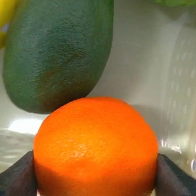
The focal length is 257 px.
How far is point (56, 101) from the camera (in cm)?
14.5
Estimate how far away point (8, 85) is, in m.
0.140
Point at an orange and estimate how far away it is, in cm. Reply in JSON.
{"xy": [95, 158], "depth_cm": 11.5}
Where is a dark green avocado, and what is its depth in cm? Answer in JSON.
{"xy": [56, 46], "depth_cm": 12.8}
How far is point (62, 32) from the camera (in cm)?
12.6
